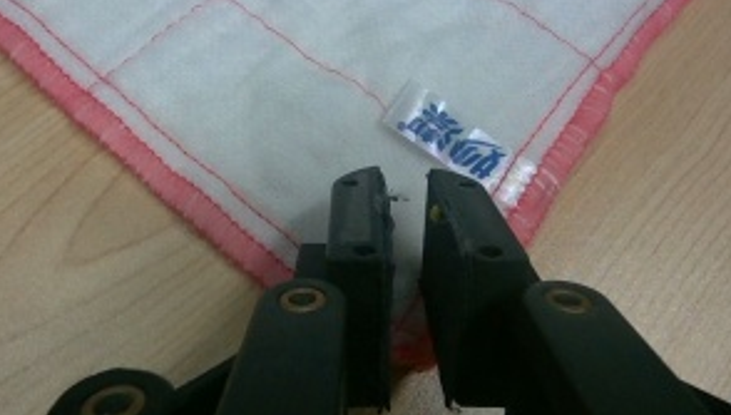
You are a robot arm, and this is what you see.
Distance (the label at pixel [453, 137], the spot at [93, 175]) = 8 cm
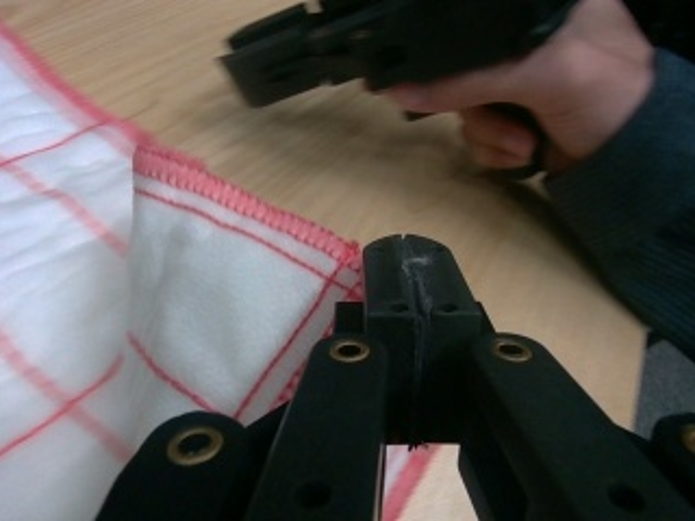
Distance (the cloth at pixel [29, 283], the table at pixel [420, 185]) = 17 cm
